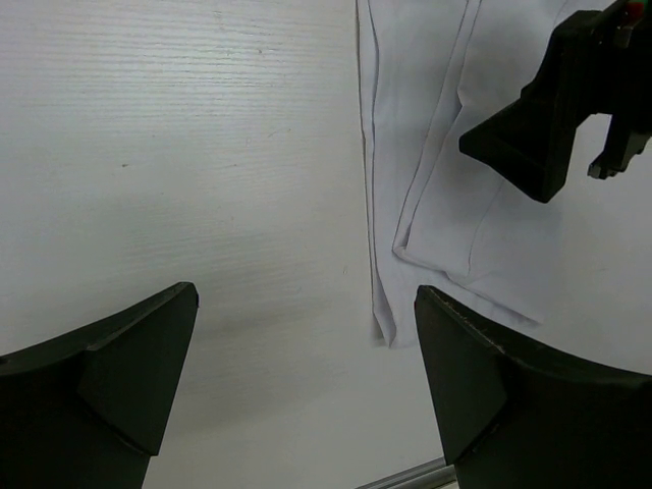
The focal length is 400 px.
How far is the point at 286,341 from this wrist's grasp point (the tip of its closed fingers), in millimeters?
167

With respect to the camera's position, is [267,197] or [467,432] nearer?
[467,432]

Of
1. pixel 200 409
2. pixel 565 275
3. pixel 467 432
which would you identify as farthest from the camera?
pixel 565 275

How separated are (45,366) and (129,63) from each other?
22.5 centimetres

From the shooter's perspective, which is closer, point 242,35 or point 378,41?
point 242,35

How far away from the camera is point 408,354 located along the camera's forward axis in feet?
1.137

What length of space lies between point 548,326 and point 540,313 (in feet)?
0.066

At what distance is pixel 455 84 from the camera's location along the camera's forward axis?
0.319 metres

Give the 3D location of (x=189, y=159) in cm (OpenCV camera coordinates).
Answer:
(-8.4, -5.8, 26.1)

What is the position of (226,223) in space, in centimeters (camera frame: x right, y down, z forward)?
(-6.3, -1.7, 27.6)

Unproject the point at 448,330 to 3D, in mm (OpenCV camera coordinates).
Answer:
(36, 23, 111)

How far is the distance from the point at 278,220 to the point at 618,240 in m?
0.367

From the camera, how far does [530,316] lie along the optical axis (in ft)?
1.279

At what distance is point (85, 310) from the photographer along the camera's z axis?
0.254m

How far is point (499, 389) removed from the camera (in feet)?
0.263

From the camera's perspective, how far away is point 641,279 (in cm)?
43.9

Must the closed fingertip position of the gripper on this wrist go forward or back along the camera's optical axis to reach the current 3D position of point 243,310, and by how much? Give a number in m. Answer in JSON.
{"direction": "forward", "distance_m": 0.141}

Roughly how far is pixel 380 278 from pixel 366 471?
0.578 feet

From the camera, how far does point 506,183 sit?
353 mm

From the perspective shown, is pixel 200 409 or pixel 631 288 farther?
pixel 631 288

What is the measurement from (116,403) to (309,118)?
0.234m

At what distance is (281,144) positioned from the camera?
280 mm

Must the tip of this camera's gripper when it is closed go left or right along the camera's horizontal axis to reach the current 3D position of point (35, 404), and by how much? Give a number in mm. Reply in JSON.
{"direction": "left", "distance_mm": 43}

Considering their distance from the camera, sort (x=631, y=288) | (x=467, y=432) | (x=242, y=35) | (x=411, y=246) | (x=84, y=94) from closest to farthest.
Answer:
1. (x=467, y=432)
2. (x=84, y=94)
3. (x=242, y=35)
4. (x=411, y=246)
5. (x=631, y=288)

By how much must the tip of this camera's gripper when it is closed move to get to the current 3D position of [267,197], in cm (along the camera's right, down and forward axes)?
(-3.1, -5.3, 13.3)

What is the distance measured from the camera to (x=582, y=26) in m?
0.191

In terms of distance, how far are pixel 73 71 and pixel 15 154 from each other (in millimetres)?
59
